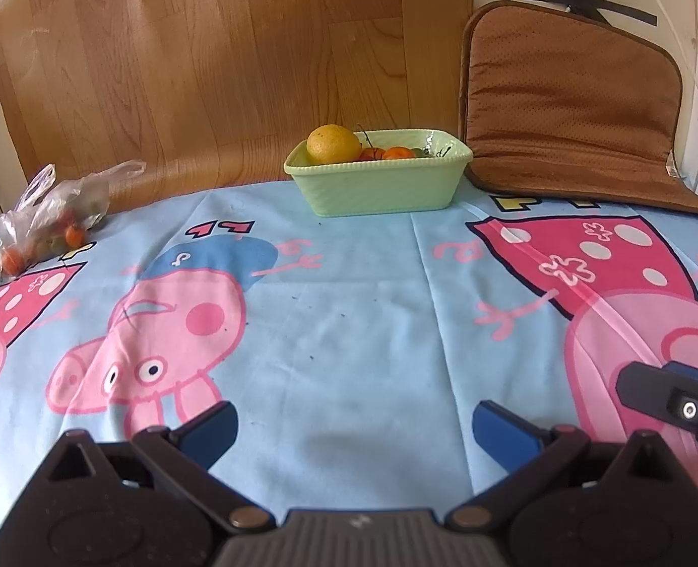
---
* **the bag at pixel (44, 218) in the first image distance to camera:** 36.6 cm
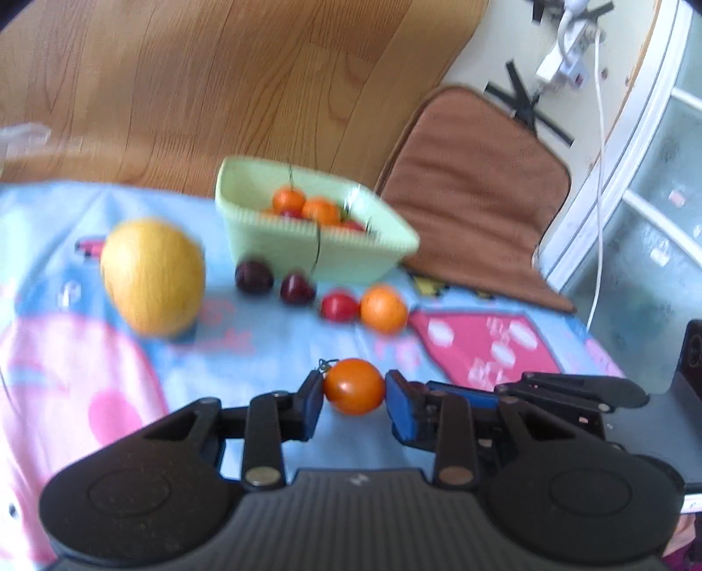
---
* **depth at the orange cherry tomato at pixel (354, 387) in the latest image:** 14.8 cm
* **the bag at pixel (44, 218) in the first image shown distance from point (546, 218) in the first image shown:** 58.3 cm
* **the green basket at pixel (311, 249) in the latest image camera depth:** 23.0 cm
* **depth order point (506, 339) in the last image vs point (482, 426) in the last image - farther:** point (506, 339) in the last image
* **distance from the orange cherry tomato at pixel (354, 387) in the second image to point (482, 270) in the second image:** 33.3 cm
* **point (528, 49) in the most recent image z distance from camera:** 32.4 cm
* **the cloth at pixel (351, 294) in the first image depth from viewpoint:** 24.5 cm
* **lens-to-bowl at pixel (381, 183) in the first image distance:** 31.4 cm
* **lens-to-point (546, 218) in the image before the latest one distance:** 31.0 cm
